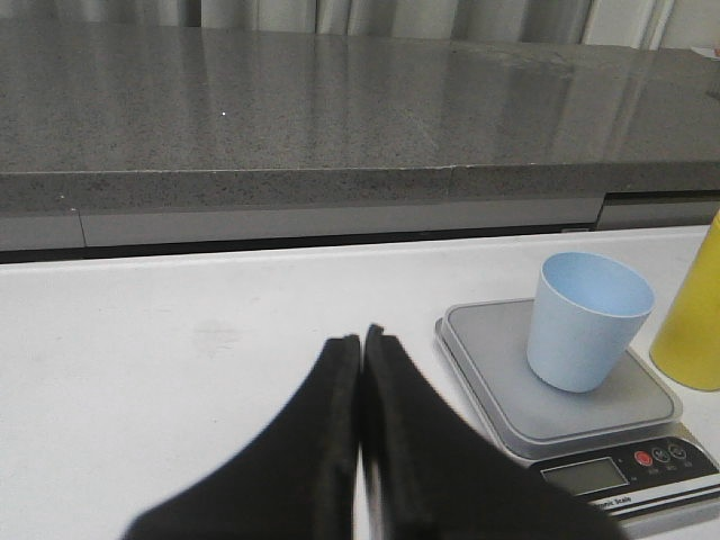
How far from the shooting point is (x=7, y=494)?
0.343 metres

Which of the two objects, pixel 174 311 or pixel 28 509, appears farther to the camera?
pixel 174 311

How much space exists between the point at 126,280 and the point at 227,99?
28.3cm

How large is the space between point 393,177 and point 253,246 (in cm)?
16.9

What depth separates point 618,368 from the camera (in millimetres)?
432

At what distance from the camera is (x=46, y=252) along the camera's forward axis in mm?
550

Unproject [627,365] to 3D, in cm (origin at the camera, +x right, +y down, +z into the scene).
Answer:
(20.8, 9.4, 43.5)

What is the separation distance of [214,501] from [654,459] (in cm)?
40.1

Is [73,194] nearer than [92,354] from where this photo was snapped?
No

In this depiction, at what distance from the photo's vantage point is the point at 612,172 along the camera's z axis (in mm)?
639

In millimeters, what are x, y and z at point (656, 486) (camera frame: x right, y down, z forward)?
(192, 157, 361)

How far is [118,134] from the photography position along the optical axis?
58.1 cm

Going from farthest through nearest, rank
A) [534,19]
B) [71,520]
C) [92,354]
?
1. [534,19]
2. [92,354]
3. [71,520]

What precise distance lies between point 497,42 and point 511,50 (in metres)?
0.065

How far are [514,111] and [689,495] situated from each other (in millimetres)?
529

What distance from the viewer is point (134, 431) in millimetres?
391

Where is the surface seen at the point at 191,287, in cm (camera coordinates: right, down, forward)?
(-16.2, 4.1, 53.1)

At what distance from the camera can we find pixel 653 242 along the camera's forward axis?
2.231 feet

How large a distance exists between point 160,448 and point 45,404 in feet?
0.318

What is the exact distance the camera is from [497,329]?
46.3 centimetres

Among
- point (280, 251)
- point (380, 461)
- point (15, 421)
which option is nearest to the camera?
point (380, 461)

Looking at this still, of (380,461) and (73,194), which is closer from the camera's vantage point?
(380,461)

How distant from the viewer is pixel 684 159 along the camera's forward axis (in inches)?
25.94
